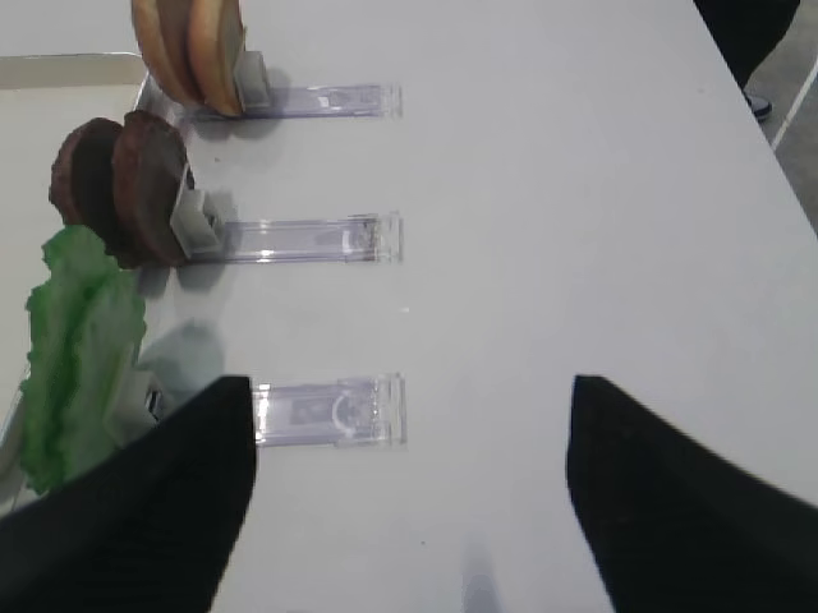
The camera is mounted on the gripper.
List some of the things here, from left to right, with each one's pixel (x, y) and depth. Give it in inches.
1. white tray: [42, 98], 20.4 in
2. brown toy patty: [81, 188], 13.5 in
3. brown toy patty: [148, 156], 13.8 in
4. clear plastic strip: [362, 410], 13.5 in
5. clear plastic strip: [363, 238], 16.5 in
6. clear plastic strip: [363, 100], 20.0 in

